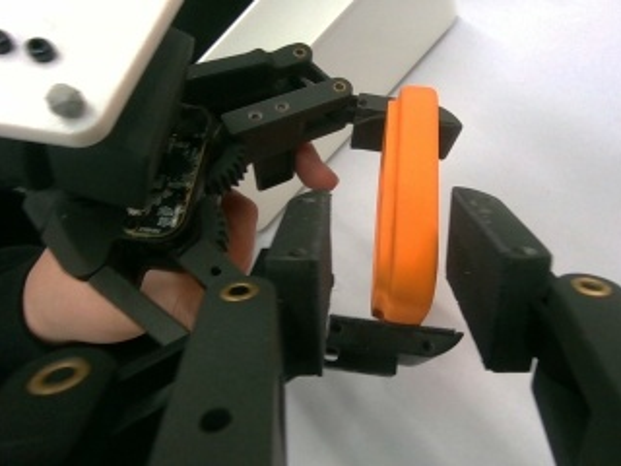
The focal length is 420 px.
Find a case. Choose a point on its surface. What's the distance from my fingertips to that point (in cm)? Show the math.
Where the fingertips would meet: at (393, 257), depth ≈ 11.2 cm
Case: at (406, 195), depth ≈ 11.1 cm
Forward = object depth - fingertip depth = 11.1 - 11.2 = -0.1 cm
Right of the fingertips ≈ 0.3 cm
Down from the fingertips ≈ -1.6 cm
Distance = sqrt(forward^2 + right^2 + down^2) = sqrt((-0.1)^2 + 0.3^2 + (-1.6)^2) = 1.6 cm
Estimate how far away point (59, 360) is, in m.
0.059
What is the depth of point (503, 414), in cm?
23.2
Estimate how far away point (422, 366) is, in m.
0.262
